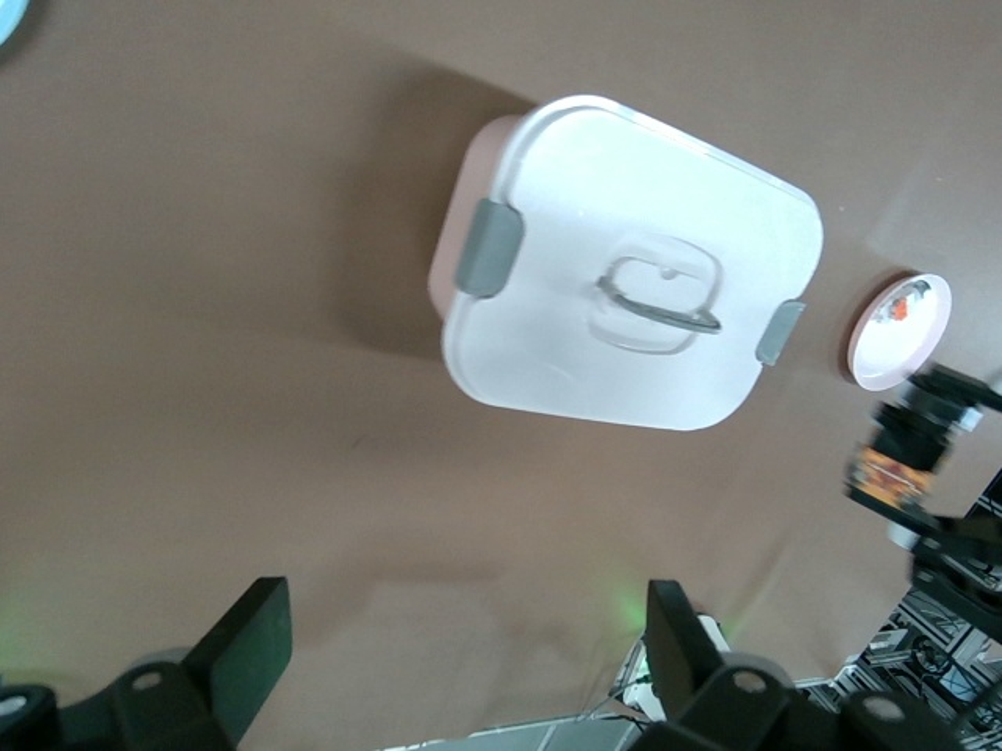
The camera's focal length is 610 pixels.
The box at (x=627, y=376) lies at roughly 52.3 cm from the camera.
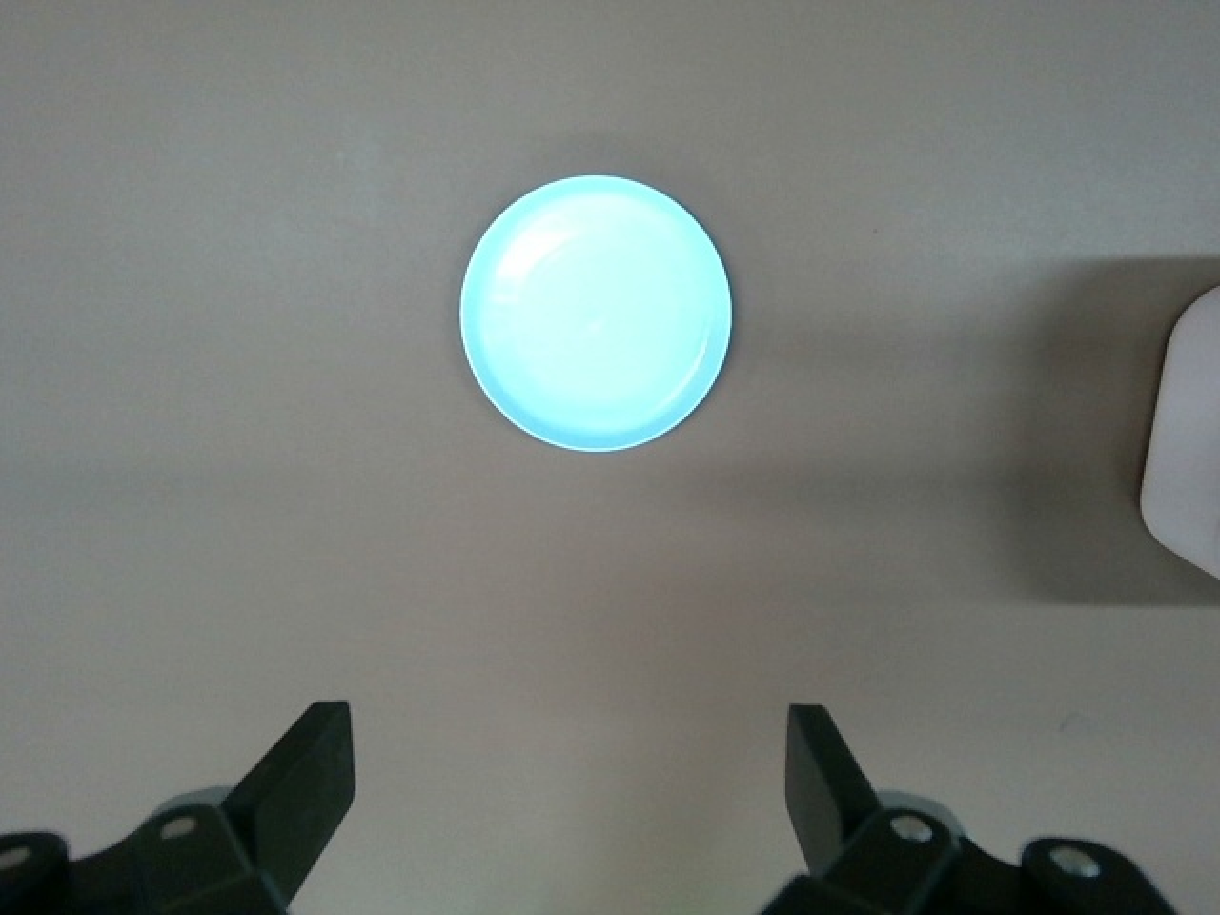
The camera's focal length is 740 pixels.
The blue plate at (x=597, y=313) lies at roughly 51.6 cm from the camera.
